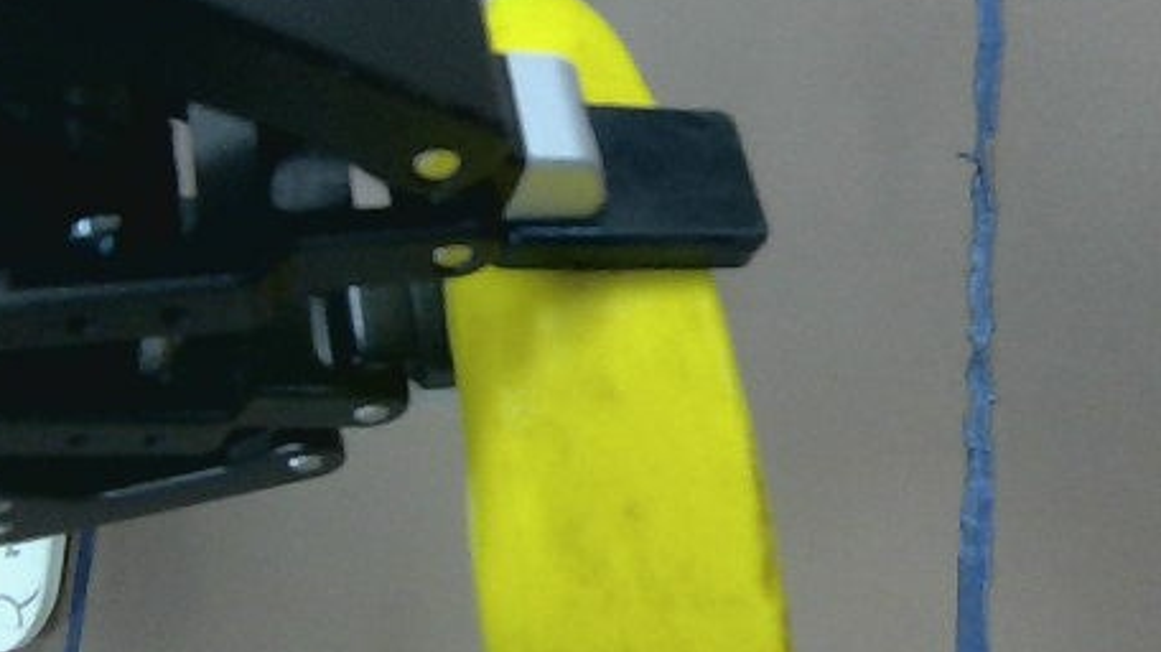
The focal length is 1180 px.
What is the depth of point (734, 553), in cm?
14.9
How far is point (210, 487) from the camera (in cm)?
16.8
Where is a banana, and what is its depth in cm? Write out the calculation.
Location: (632, 541)
Edges: (479, 612), (777, 578)
Span in pixels = sqrt((777 - 479)^2 + (612 - 578)^2) = 300 px
Physical span: about 3.8 cm
Depth = focal length * physical span / span in pixels = 1180 * 3.8 / 300 = 14.9 cm
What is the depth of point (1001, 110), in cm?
37.0
